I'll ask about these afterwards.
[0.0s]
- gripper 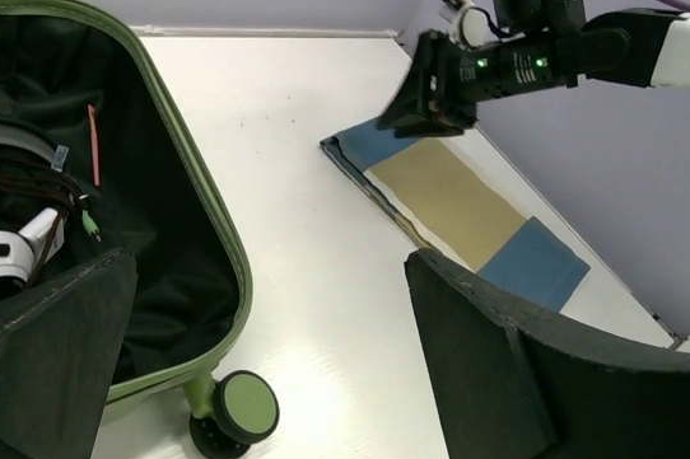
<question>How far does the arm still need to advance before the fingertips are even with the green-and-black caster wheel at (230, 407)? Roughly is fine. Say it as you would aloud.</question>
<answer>three centimetres</answer>
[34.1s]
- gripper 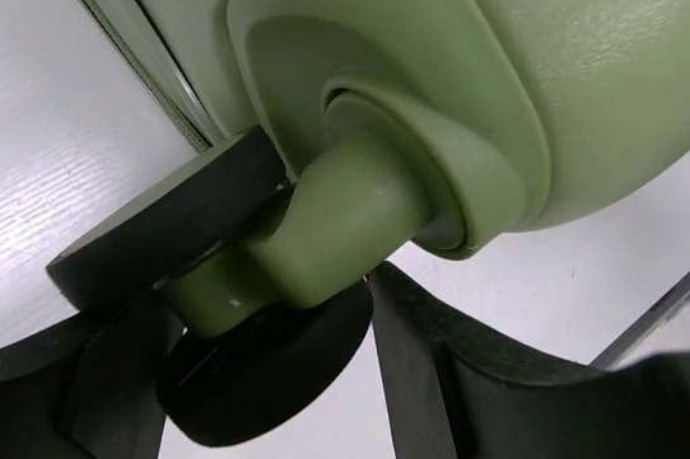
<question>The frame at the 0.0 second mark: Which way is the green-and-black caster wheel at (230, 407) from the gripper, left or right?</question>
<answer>left</answer>
